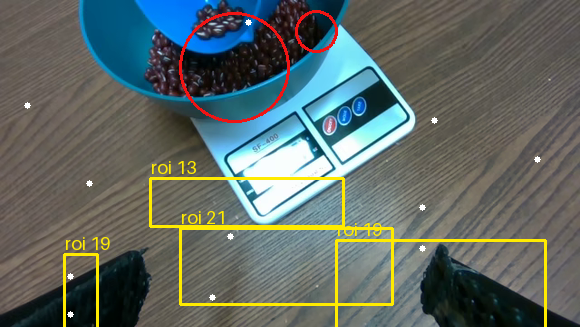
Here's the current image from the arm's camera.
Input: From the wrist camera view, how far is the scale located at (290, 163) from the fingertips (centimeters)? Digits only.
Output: 13.6
